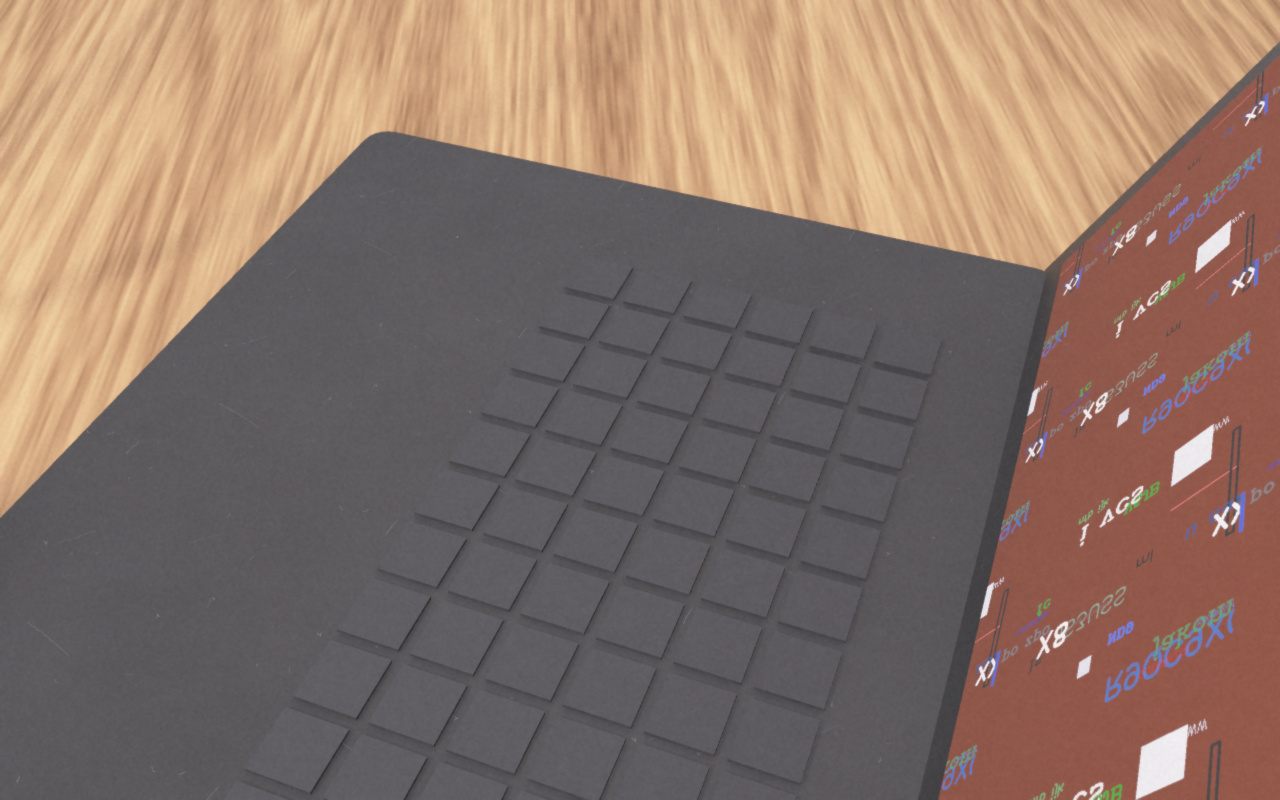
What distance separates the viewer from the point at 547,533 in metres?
0.316

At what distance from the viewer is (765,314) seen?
1.228ft

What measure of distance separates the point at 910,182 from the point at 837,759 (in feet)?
0.773

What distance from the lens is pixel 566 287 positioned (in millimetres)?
384

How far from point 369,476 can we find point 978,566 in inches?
6.09

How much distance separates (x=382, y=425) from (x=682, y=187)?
15.3 centimetres

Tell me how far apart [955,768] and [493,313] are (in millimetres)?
189

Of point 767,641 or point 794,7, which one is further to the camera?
point 794,7

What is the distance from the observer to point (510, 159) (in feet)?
1.428

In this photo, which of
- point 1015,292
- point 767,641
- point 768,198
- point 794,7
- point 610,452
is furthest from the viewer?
point 794,7

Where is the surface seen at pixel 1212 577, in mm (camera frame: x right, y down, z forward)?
(95, 29, 212)

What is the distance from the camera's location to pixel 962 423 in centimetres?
34.3

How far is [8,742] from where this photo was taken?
0.277 meters

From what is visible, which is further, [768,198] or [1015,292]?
[768,198]

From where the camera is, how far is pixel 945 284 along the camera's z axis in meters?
0.385

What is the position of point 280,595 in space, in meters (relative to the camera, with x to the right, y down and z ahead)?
(-0.086, 0.047, 0.304)

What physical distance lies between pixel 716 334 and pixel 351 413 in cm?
10.5

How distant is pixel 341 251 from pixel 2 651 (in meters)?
0.158

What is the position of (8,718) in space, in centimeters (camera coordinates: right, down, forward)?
(-13.9, 7.0, 28.1)

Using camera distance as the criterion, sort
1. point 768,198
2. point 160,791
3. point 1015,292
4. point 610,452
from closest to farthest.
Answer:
1. point 160,791
2. point 610,452
3. point 1015,292
4. point 768,198

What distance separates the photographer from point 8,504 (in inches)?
13.44

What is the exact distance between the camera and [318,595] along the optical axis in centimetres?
30.4

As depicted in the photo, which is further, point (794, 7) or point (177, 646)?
point (794, 7)
